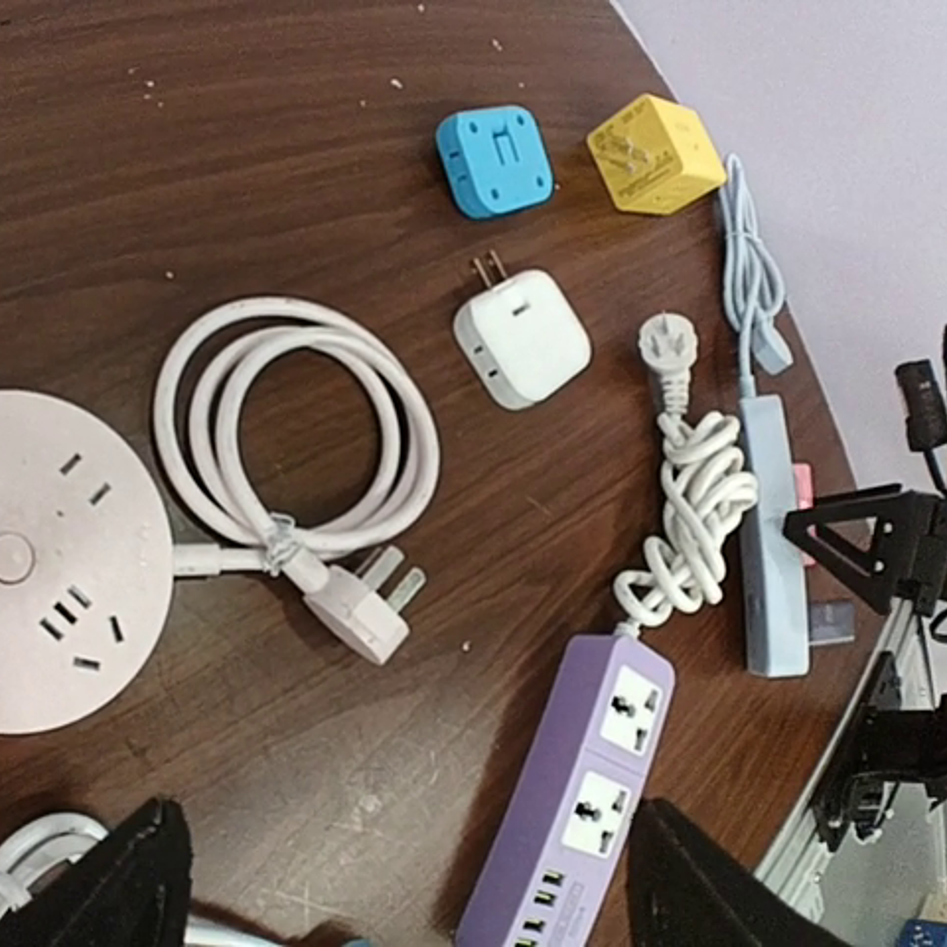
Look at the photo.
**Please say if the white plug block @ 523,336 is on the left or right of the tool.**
right

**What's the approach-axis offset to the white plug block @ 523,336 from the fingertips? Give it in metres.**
0.241 metres

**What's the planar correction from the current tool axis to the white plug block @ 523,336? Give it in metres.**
right 0.053 metres, up 0.029 metres

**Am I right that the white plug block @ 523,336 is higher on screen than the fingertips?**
yes

